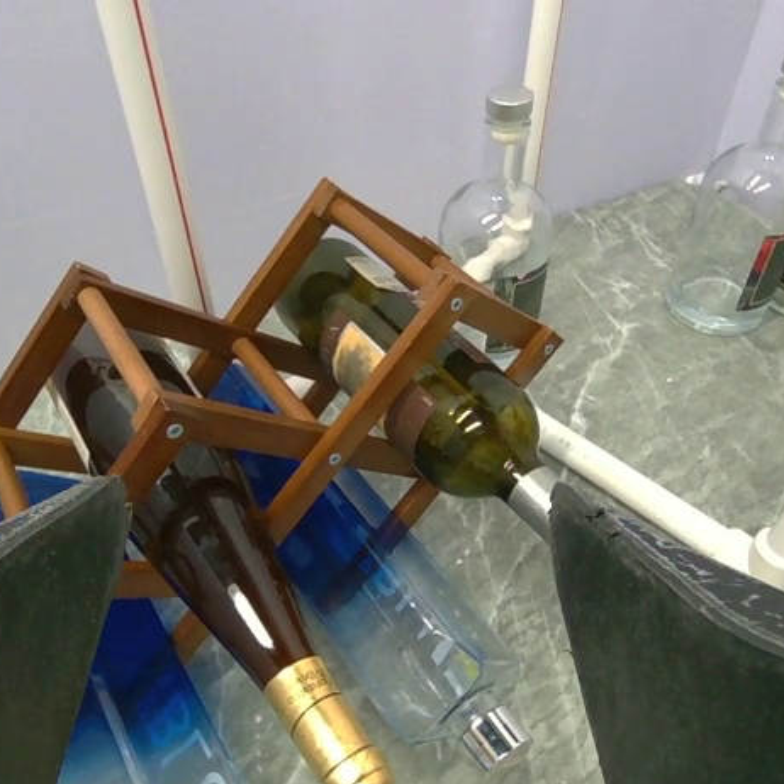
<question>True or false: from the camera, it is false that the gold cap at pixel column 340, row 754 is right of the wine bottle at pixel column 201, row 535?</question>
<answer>False</answer>
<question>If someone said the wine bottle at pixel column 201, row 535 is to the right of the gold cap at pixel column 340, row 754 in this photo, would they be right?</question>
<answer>No</answer>
